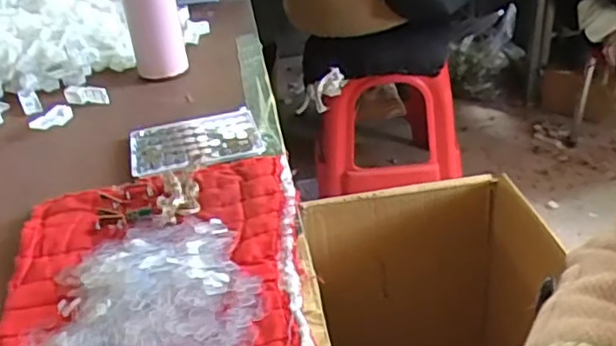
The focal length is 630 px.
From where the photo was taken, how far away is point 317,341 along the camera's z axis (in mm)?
417

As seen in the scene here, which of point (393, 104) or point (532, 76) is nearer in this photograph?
point (393, 104)

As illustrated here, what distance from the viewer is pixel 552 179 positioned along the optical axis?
1781 mm

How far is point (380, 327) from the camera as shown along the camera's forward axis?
1.056 meters

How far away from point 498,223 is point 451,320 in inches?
7.77

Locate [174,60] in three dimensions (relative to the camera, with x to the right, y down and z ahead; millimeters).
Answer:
(-178, -150, 840)

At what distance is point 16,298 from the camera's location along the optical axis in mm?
467

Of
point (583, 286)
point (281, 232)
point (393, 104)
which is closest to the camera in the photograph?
point (583, 286)

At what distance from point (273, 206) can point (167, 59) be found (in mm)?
376

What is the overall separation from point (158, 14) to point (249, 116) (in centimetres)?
22.8

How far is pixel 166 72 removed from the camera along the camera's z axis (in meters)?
0.828

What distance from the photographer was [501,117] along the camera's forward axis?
208.5 cm

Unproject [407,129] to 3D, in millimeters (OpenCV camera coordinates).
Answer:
(321, -141, 2030)

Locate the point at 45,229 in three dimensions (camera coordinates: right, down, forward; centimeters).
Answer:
(-21.9, 4.7, 52.5)

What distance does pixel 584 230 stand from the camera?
1.584 m

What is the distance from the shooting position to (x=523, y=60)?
216.4 cm

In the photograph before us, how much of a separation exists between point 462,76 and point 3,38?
1.645 meters

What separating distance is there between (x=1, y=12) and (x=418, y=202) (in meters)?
0.658

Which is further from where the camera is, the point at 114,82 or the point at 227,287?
the point at 114,82

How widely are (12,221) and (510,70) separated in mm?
1905

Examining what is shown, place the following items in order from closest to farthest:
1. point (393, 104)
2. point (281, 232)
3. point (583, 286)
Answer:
1. point (583, 286)
2. point (281, 232)
3. point (393, 104)

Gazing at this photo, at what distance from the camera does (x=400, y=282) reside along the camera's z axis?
1017 millimetres

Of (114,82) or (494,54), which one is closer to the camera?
(114,82)
